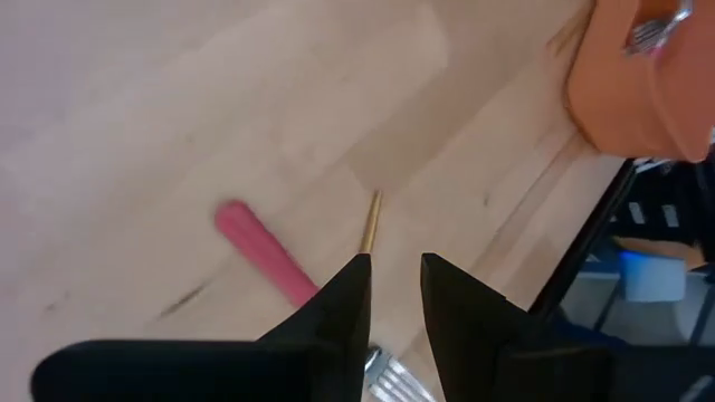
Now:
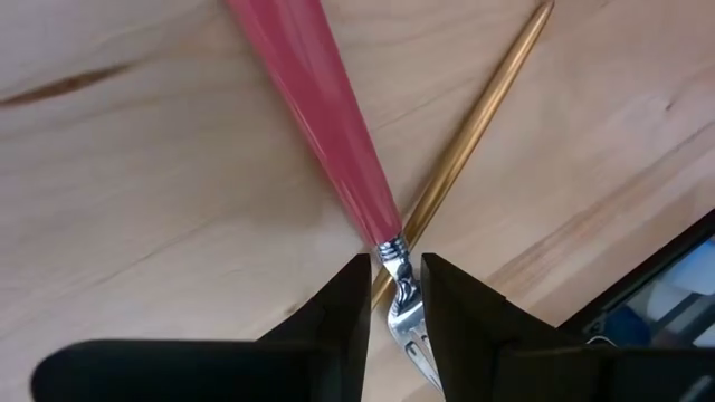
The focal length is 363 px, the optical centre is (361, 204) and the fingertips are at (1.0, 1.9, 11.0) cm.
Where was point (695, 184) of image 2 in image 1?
[542, 235]
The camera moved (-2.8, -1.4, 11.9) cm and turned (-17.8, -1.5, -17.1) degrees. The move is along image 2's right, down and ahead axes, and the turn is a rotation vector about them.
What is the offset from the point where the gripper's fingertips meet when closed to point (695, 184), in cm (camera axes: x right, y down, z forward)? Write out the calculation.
In image 1: (542, 235)
Lens distortion: small
With the camera's turn undone = (542, 235) rotated by (17.8, 1.5, 17.1) degrees = (553, 177)
Parallax in x = 553 - 695 = -142 px
Pixels from centre = 553 - 361 = 192 px
Depth = (focal length * move right - pixels from centre * move ahead) / parallax = (363 * (-2.8) - 192 * 11.9) / (-142) = (-1016.4 - 2284.8) / (-142) = -3301.2 / (-142) = 23.2 cm
Right of the camera: about 21.7 cm
Down from the camera: about -1.3 cm
From the fingertips = (right, down, depth) - fingertips = (21.7, -1.3, 23.2) - (1.0, 1.9, 11.0) = (20.7, -3.2, 12.2) cm
Between the fingers? no
